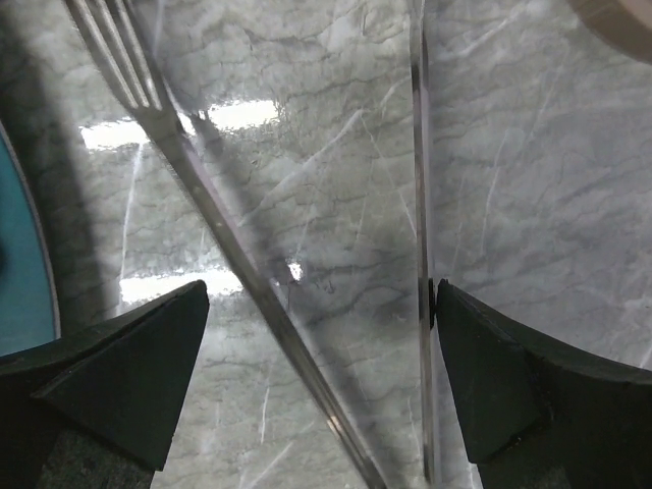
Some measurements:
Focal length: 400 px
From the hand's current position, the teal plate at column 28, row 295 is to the left.
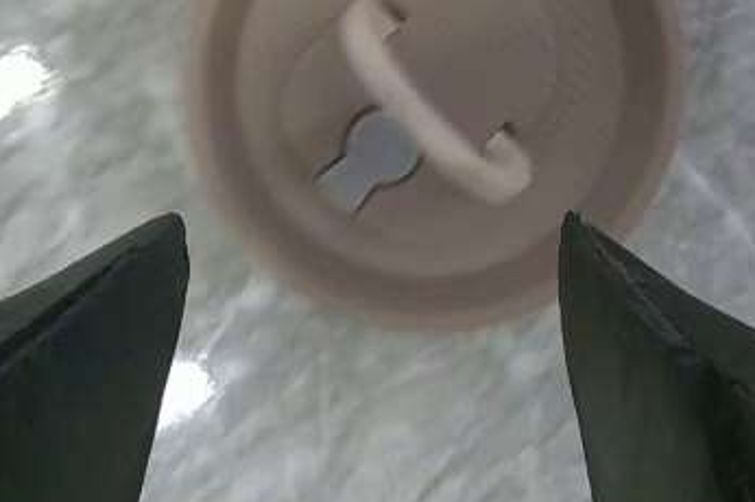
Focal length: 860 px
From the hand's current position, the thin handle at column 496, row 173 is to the right.
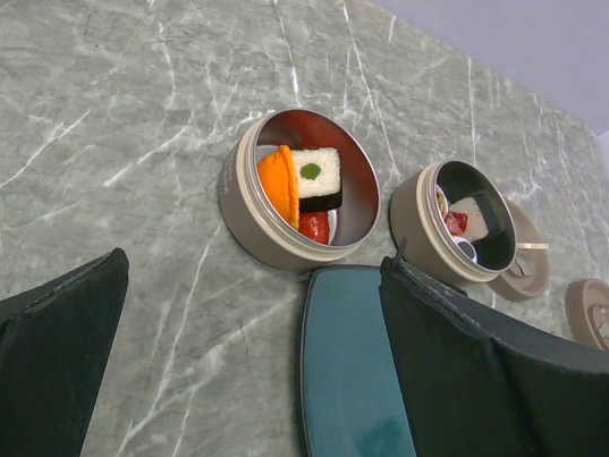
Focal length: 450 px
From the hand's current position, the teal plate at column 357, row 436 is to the right.
